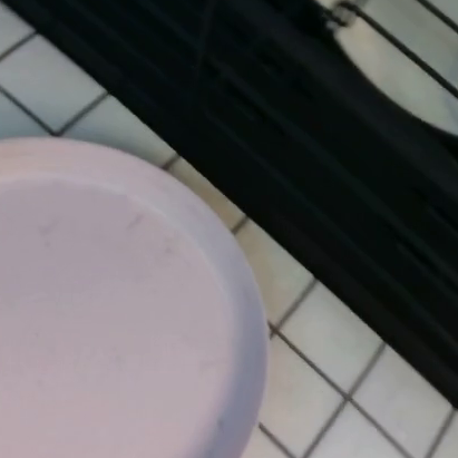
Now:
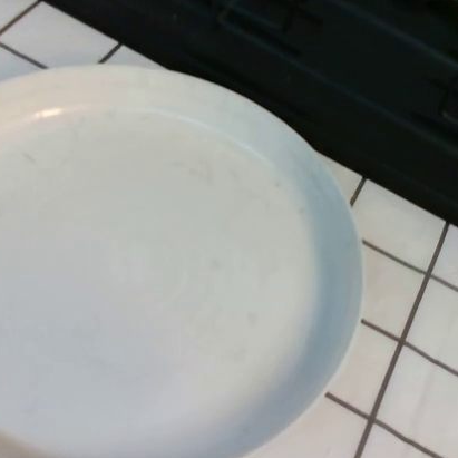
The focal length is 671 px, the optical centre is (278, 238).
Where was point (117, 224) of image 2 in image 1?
[52, 301]
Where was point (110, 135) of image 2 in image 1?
[69, 204]
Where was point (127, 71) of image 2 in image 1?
[96, 147]
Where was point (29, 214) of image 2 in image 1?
out of view
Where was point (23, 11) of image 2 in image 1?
[18, 43]
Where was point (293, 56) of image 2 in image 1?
[276, 142]
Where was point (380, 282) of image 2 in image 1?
[297, 398]
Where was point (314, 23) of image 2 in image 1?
[309, 107]
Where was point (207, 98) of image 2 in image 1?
[170, 187]
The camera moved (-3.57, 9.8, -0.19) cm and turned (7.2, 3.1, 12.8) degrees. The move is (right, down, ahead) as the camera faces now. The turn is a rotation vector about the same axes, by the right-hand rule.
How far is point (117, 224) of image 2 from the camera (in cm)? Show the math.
In image 1: (52, 301)
Lens distortion: small
Without the rotation = (52, 301) rotated by (-7.2, -3.1, -12.8) degrees = (35, 444)
Disparity in y = 444 − 224 = 220 px
Pixels from centre = 444 − 238 = 206 px
Depth = (focal length × move down − pixels from centre × move ahead) ÷ disparity = (671 × 9.8 − 206 × (-0.19)) ÷ 220 = (6575.8 − (-39.14)) ÷ 220 = 6614.94 ÷ 220 = 30.1 cm
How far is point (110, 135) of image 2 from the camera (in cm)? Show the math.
In image 1: (69, 204)
Lens distortion: small
Without the rotation = (69, 204) rotated by (-7.2, -3.1, -12.8) degrees = (34, 340)
Disparity in y = 340 − 135 = 205 px
Pixels from centre = 340 − 238 = 102 px
Depth = (focal length × move down − pixels from centre × move ahead) ÷ disparity = (671 × 9.8 − 102 × (-0.19)) ÷ 205 = (6575.8 − (-19.38)) ÷ 205 = 6595.18 ÷ 205 = 32.2 cm
